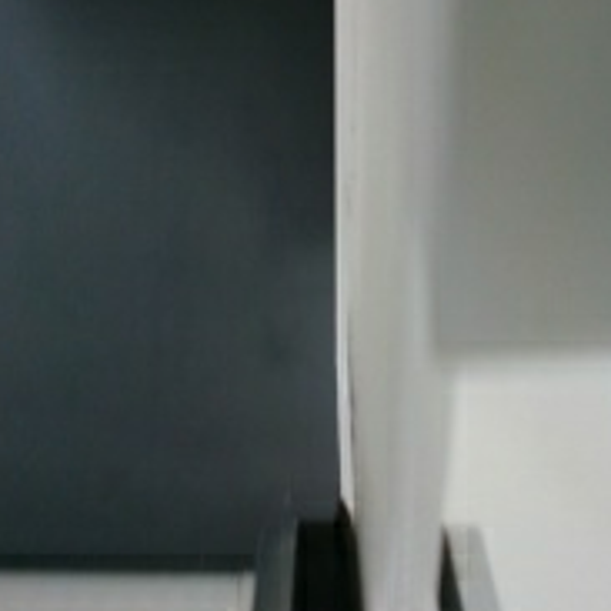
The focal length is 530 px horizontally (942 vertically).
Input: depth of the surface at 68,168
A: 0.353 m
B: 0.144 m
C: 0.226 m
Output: B
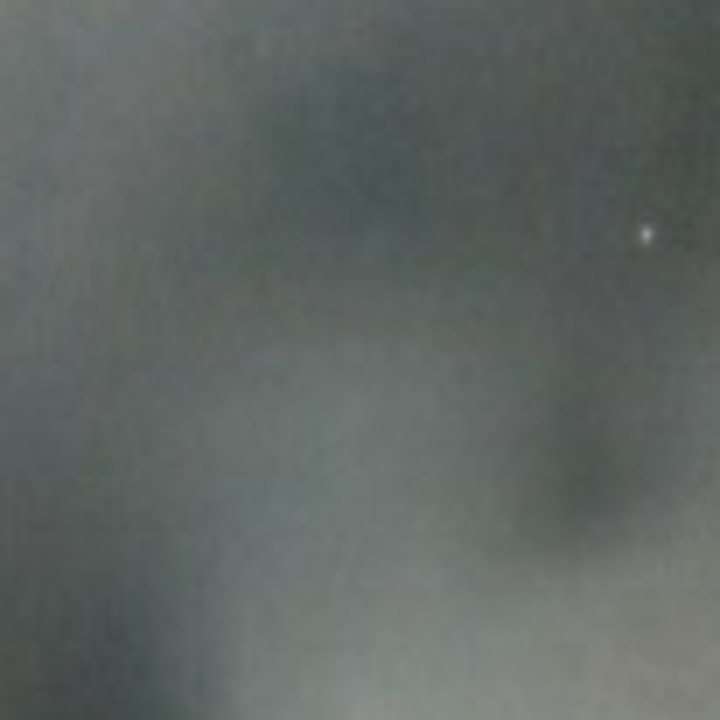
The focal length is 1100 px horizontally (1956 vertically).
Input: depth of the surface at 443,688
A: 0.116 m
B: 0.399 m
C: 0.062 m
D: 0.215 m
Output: A
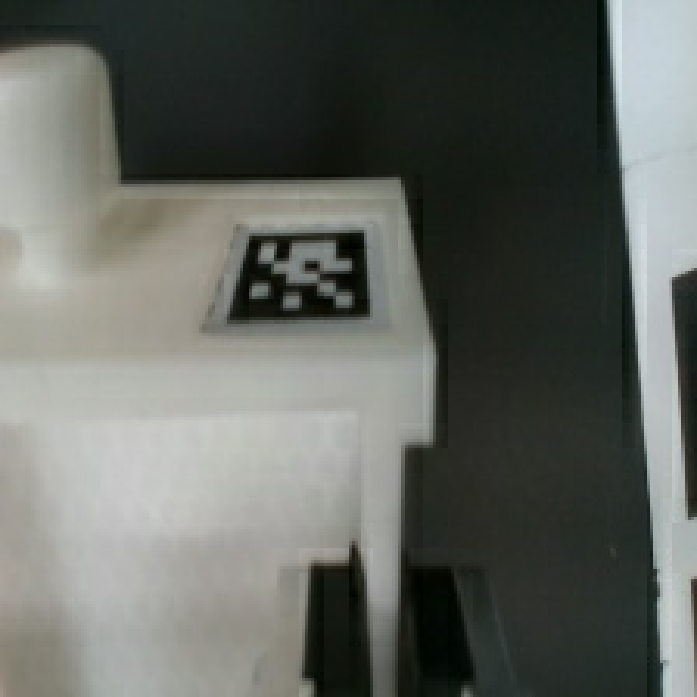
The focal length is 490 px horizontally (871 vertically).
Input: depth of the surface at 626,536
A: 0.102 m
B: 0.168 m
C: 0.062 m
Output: B
